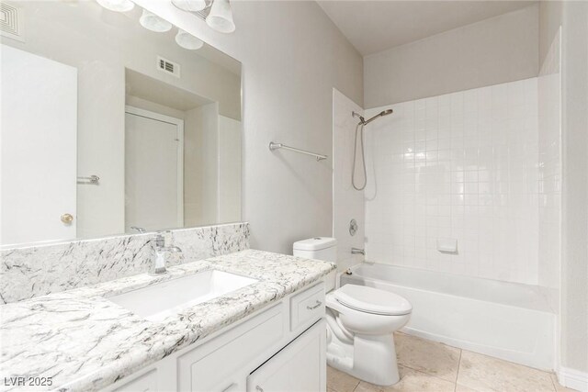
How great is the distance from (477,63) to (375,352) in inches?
100

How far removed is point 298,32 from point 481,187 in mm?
2005

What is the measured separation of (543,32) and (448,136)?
93 cm

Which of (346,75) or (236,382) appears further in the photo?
(346,75)

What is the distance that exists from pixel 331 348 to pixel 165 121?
5.46ft

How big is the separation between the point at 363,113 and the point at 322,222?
4.80 ft

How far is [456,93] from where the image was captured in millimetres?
2520

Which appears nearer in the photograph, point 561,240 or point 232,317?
point 232,317

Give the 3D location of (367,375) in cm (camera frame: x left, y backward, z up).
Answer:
(-43, -158, -105)

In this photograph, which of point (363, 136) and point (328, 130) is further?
point (363, 136)

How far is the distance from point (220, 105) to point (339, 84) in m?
1.47

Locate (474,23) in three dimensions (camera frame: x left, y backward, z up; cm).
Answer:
(-161, -243, 154)

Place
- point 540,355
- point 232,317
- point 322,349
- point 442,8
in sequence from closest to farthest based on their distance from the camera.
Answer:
1. point 232,317
2. point 322,349
3. point 540,355
4. point 442,8

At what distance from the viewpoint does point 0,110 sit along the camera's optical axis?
716 millimetres

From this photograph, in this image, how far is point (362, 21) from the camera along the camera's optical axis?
2369 mm

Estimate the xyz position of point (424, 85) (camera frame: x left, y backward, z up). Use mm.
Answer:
(-1280, -2682, 1086)

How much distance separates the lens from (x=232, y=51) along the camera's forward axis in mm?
1432

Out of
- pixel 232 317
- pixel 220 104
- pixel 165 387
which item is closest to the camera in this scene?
pixel 165 387

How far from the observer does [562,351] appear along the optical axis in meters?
1.54

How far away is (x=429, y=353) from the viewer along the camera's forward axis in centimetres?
185

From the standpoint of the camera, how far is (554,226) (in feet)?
5.64

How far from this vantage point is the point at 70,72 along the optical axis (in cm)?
87

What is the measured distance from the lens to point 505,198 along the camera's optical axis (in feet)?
7.53
